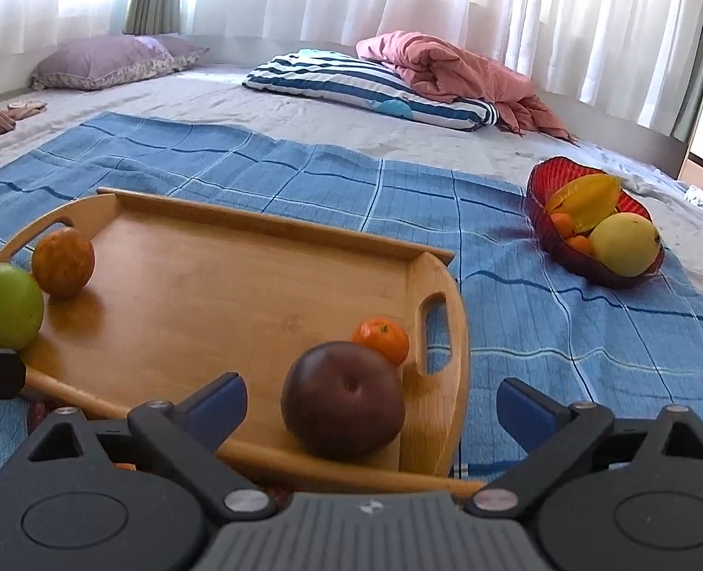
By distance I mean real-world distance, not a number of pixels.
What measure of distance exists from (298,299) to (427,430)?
14.7 centimetres

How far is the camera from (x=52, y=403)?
189 millimetres

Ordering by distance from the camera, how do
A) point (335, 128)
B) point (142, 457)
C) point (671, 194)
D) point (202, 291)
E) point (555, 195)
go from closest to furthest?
point (142, 457) → point (202, 291) → point (555, 195) → point (335, 128) → point (671, 194)

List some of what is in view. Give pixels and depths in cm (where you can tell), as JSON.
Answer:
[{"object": "small tangerine", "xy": [380, 339]}, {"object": "red bowl", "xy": [540, 196]}, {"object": "dark red fruit", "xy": [343, 406], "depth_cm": 19.5}]

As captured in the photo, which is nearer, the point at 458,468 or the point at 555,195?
the point at 458,468

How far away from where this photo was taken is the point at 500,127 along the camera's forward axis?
123.7 cm

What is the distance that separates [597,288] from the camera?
16.89 inches

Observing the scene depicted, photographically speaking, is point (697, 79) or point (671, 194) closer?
point (671, 194)

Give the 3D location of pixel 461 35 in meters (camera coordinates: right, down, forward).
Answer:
(0.406, -0.943, 1.374)

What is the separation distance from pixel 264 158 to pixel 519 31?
1309 millimetres

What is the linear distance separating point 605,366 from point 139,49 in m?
1.573

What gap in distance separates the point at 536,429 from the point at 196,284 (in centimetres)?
27.8

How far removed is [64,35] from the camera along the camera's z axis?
1.026 metres

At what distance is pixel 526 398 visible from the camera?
108 millimetres

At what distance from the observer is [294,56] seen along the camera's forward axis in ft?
3.929

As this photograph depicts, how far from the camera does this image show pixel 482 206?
1.841 feet

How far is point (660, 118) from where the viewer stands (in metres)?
1.327

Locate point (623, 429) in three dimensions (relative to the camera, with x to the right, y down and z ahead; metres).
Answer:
(0.057, 0.031, 0.073)
